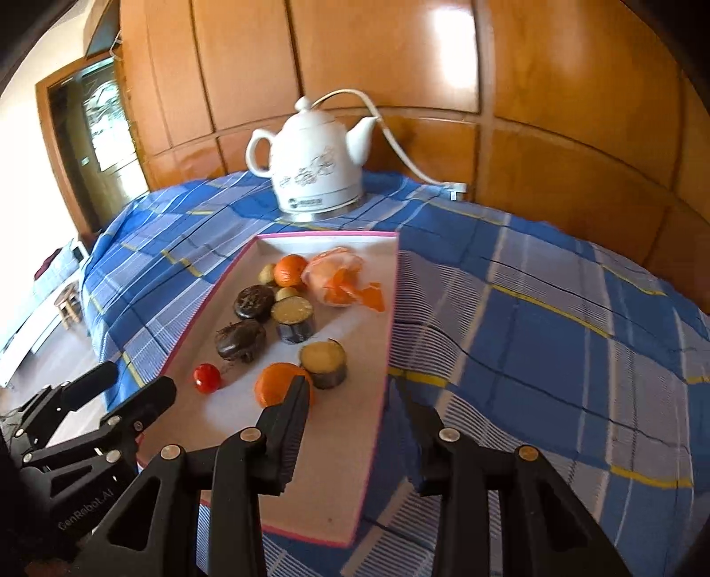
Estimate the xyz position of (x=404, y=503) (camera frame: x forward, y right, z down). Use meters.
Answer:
(0.140, 0.036, 0.124)

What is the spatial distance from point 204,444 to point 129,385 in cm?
14.0

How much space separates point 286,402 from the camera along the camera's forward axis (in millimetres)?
95

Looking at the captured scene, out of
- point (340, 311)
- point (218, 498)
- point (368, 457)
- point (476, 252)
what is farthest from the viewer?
point (476, 252)

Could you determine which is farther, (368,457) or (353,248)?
(353,248)

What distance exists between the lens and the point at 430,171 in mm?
457

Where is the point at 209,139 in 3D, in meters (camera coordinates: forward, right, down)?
(0.689, -0.464, -0.566)

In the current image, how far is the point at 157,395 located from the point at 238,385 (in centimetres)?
10.1

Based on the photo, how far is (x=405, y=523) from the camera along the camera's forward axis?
13.0 centimetres

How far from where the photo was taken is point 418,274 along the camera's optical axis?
0.291m

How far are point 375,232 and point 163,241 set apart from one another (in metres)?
0.471

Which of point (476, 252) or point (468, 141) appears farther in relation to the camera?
point (468, 141)

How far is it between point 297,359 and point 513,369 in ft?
0.623

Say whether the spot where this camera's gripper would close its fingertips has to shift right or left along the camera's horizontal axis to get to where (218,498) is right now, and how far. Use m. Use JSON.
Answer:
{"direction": "left", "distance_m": 0.033}

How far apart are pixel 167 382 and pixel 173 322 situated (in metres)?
0.195

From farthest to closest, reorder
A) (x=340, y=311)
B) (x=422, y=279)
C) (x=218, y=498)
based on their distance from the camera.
(x=422, y=279)
(x=340, y=311)
(x=218, y=498)

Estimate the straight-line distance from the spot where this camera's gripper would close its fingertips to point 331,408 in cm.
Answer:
7.5

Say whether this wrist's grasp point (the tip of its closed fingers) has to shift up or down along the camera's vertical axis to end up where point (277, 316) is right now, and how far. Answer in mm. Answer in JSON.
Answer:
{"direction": "up", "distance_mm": 31}

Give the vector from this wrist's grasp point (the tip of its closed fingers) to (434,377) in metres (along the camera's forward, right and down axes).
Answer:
(0.062, 0.062, 0.014)

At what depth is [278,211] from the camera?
0.462 metres

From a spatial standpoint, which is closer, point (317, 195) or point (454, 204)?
point (317, 195)

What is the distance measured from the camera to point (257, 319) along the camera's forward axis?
25.1 centimetres

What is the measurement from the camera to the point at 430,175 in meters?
0.463

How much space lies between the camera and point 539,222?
1.266 feet

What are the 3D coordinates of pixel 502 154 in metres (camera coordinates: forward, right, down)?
(0.357, 0.262, -0.267)

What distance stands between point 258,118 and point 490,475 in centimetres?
79.1

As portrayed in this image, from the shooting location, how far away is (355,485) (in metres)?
0.151
